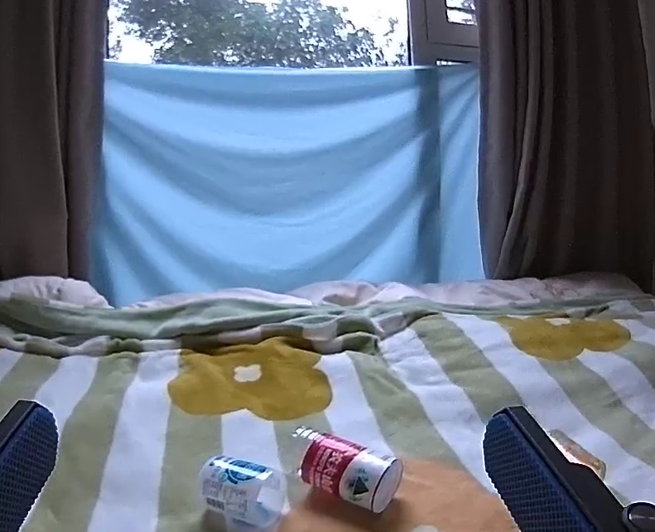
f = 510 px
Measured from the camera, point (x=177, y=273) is 1.30 meters away.
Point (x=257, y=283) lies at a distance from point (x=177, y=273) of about 0.21 meters.
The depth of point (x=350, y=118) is 1.33 meters.
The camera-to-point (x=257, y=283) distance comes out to 1.34 meters.
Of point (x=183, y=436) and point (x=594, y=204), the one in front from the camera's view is point (x=183, y=436).
